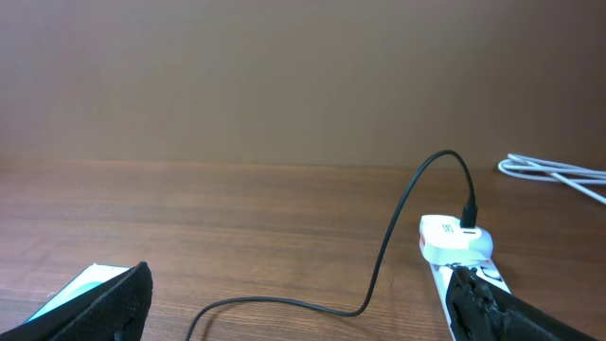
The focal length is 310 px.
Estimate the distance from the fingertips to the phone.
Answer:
Looks like 0.360 m.
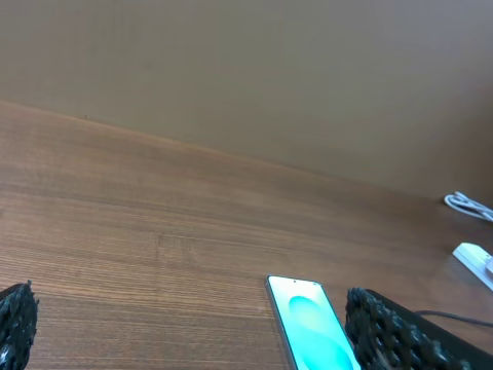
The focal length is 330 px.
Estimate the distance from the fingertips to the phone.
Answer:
Looks like 0.266 m.
